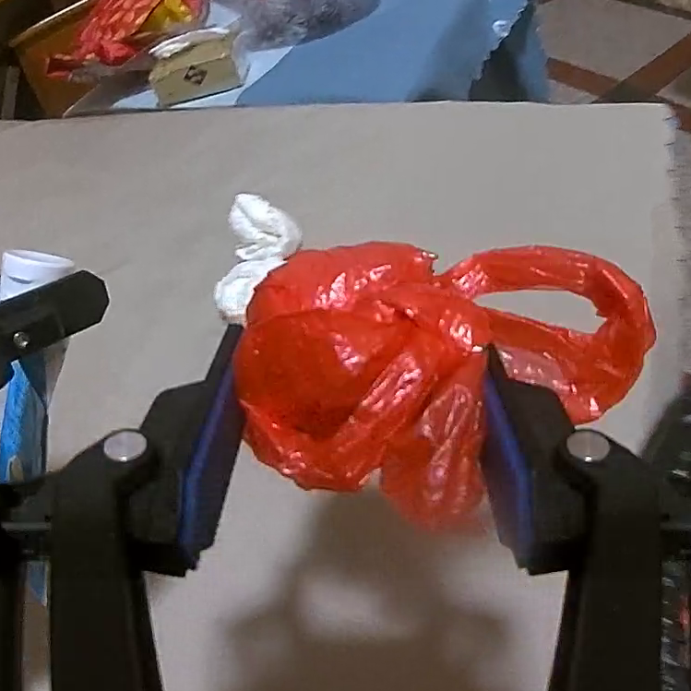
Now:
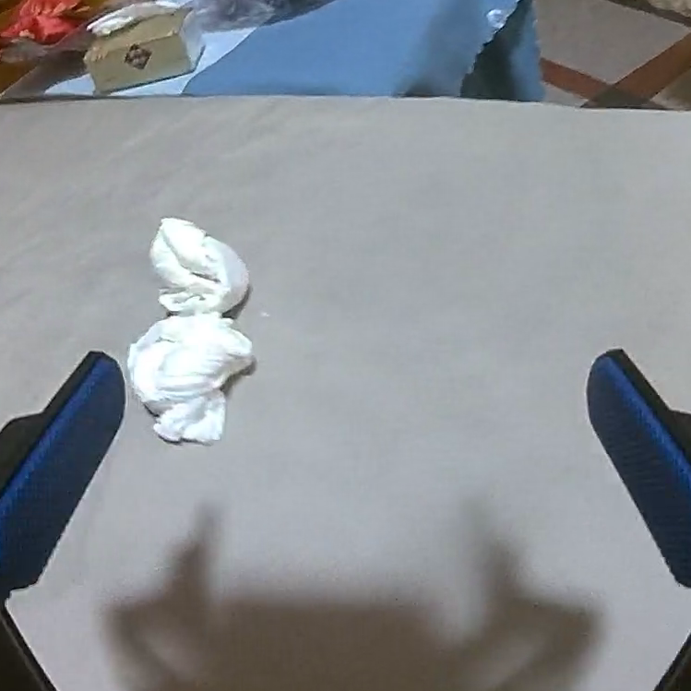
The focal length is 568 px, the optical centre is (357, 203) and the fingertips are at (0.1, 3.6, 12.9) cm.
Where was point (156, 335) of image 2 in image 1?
[235, 274]
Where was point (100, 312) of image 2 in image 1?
[195, 269]
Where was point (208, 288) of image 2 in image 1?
[272, 241]
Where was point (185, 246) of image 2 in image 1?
[256, 212]
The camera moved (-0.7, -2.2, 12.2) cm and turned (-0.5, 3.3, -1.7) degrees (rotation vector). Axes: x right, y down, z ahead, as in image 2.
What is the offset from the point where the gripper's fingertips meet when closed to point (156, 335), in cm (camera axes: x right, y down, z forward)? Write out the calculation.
Same point in image 1: (235, 274)
Lens distortion: too large to triangulate
Depth ≈ 26.1 cm
Right of the camera ≈ -9.9 cm
Down from the camera ≈ 6.5 cm
From the fingertips = (right, down, depth) - fingertips = (-9.9, 6.5, 26.1) - (0.1, 3.6, 12.9) = (-10.0, 2.9, 13.2) cm
Would the fingertips close on that exact spot? no
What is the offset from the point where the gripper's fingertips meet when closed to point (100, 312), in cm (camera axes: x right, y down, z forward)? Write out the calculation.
Same point in image 1: (195, 269)
Lens distortion: too large to triangulate
Depth ≈ 31.6 cm
Right of the camera ≈ -15.7 cm
Down from the camera ≈ 6.7 cm
From the fingertips = (right, down, depth) - fingertips = (-15.7, 6.7, 31.6) - (0.1, 3.6, 12.9) = (-15.8, 3.1, 18.7) cm
Would the fingertips close on that exact spot? no
